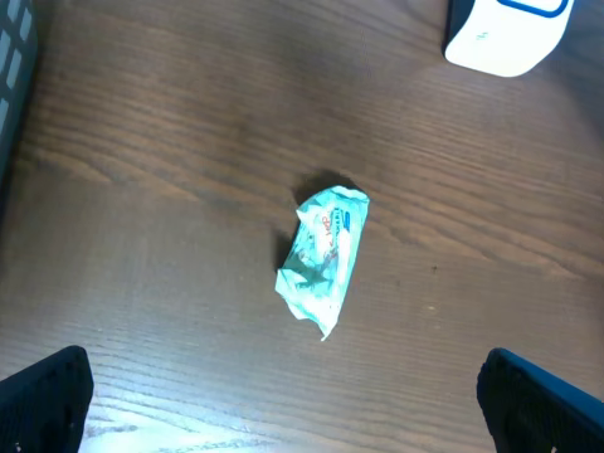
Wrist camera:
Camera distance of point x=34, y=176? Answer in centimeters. 31.4
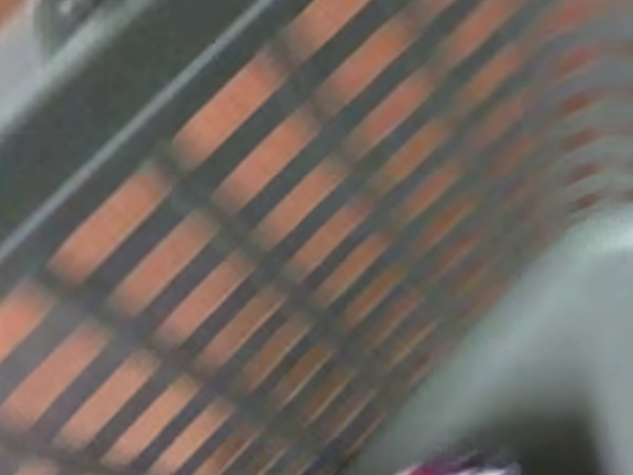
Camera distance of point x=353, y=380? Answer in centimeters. 32.7
